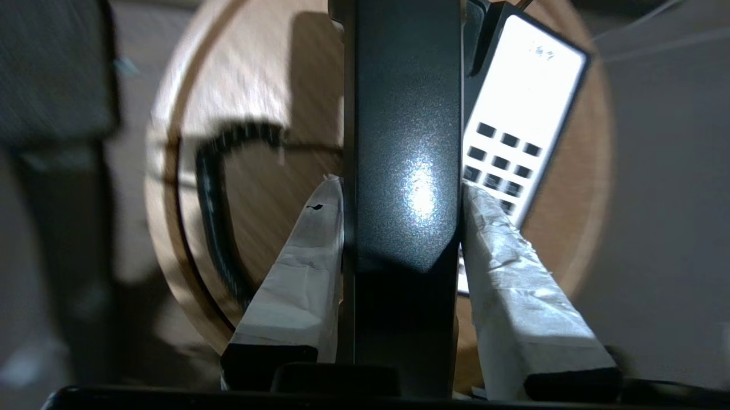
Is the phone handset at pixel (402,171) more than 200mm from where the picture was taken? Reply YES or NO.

NO

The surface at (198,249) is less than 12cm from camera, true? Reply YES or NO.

NO

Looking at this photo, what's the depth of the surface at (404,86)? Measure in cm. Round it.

9

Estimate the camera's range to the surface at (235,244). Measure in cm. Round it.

27

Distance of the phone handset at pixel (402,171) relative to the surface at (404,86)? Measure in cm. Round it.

2

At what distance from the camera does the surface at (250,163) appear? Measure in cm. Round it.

27

